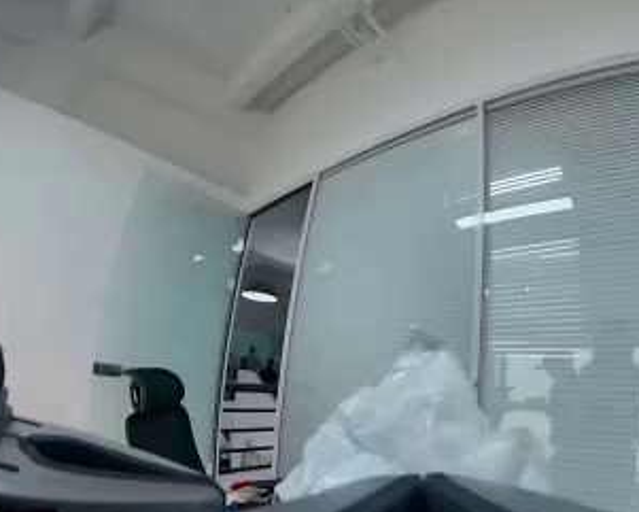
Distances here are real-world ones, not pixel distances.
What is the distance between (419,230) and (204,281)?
180.3 cm

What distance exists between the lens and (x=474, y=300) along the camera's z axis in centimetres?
99.3

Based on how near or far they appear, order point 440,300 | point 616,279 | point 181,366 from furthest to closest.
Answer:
point 181,366 > point 440,300 > point 616,279

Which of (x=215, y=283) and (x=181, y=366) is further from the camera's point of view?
(x=215, y=283)

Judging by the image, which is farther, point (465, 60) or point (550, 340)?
point (465, 60)

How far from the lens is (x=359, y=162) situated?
183.8 cm

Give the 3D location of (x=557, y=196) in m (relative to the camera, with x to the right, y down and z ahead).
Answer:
(0.783, -0.237, 0.896)

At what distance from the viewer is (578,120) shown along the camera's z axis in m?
0.920

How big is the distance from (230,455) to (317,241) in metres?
1.927

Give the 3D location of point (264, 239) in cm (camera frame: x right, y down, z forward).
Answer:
(-45.1, -14.1, 272.1)

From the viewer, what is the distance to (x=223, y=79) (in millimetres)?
3089

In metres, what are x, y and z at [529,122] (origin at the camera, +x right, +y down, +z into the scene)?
(0.798, -0.579, 1.083)

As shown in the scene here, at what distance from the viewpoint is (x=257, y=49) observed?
109.63 inches

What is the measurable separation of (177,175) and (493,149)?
2.266m

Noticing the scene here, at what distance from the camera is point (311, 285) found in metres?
1.773

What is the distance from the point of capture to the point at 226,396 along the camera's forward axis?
7.876ft

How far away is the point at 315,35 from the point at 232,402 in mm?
2847

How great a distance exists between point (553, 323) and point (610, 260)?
26.8cm

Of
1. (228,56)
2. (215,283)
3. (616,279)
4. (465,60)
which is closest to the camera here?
(616,279)

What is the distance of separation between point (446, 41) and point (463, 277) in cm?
153.4

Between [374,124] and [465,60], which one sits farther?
[374,124]

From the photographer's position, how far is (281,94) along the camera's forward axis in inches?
119.90

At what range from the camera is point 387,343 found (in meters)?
1.241
